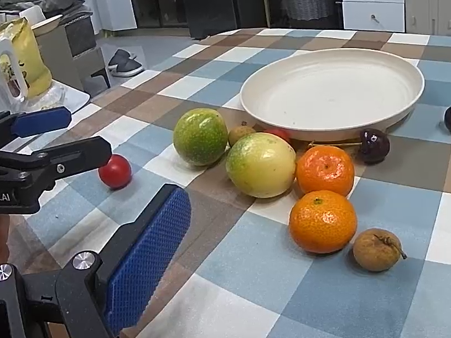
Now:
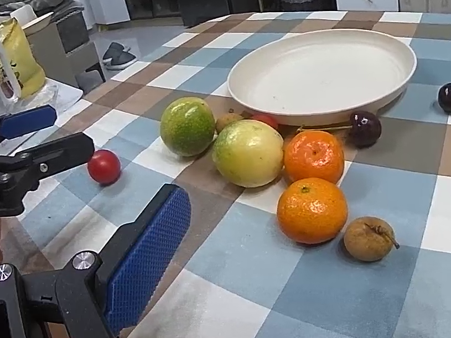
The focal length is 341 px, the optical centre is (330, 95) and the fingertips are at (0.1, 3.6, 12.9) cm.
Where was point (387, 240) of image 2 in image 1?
[395, 251]
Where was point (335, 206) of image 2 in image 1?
[345, 217]
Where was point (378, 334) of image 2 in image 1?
out of view
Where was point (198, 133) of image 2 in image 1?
[212, 144]
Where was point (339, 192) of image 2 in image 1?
[349, 205]
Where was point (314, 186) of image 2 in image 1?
[326, 198]
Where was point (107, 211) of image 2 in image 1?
[117, 214]
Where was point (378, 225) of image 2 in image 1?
[387, 236]
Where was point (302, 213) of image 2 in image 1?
[315, 223]
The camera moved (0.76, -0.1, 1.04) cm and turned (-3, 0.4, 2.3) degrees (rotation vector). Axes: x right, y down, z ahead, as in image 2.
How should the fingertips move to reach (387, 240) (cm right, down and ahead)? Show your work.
In image 1: (395, 251)
Lens distortion: too large to triangulate
Depth by eye: about 17.1 cm
Right of the camera: about 3.1 cm
Down from the camera: about 7.9 cm
Offset = (right, down, depth) - fingertips = (3.1, 7.9, 17.1) - (0.1, 3.6, 12.9) = (3.0, 4.3, 4.2) cm
Between the fingers? no
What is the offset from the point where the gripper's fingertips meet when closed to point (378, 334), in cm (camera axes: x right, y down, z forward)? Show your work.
In image 1: out of view, so can't triangulate
Depth by eye: about 13.7 cm
Right of the camera: about 2.4 cm
Down from the camera: about 11.9 cm
Offset = (right, down, depth) - fingertips = (2.4, 11.9, 13.7) - (0.1, 3.6, 12.9) = (2.3, 8.3, 0.8) cm
Between the fingers? no
